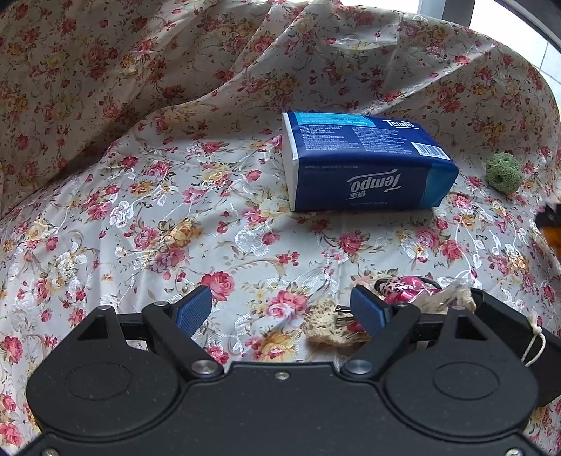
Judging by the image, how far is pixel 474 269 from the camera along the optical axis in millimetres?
200

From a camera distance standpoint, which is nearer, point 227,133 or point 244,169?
point 244,169

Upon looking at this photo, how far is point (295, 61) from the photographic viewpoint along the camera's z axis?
285 millimetres

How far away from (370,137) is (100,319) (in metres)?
0.228

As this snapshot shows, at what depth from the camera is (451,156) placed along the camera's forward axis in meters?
0.320

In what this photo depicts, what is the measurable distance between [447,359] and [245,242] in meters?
0.173

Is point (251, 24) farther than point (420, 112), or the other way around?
point (420, 112)

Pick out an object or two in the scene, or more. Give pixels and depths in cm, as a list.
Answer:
- crochet scrap [328, 326]: 15.9 cm
- green ball [503, 172]: 25.9 cm
- tissue pack [365, 168]: 19.8 cm

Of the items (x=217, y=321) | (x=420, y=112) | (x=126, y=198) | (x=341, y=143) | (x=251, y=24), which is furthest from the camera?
(x=420, y=112)

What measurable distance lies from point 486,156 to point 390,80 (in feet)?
0.678

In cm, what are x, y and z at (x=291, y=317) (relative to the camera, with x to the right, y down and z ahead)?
(0.6, 6.0, 17.1)

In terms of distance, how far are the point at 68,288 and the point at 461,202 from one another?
41.7cm

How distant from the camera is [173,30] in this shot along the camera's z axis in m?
0.232

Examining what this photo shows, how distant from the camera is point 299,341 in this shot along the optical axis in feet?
0.527

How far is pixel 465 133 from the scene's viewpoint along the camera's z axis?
0.311m

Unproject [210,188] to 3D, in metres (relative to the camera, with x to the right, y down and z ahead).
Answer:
(-0.071, -0.039, 0.248)

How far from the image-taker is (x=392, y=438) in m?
0.036

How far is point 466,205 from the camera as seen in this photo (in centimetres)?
25.7
